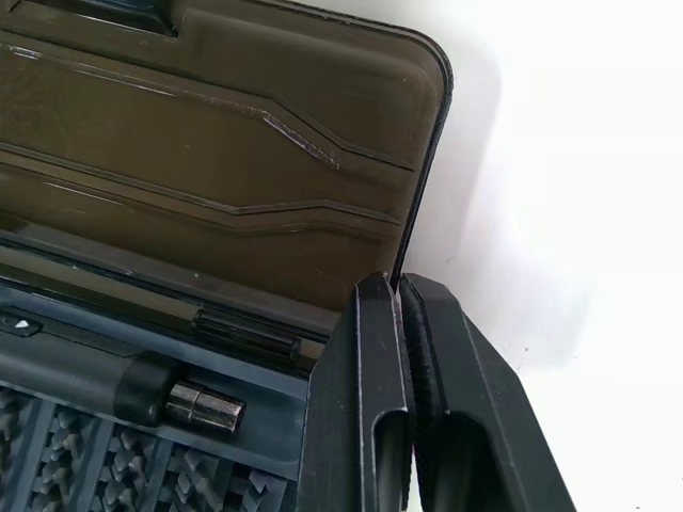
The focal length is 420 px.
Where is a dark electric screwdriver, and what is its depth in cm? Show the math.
Pixel: (50, 357)
Opposite edges: (105, 413), (127, 344)
Size in pixels = √((127 − 105)² + (413 − 344)²) = 72 px
Physical size ≈ 1.6 cm
Depth = focal length × physical size ÷ size in pixels = 420 × 1.6 ÷ 72 = 9.3 cm
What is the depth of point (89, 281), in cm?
10.9
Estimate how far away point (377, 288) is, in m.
0.086
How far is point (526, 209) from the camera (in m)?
0.114
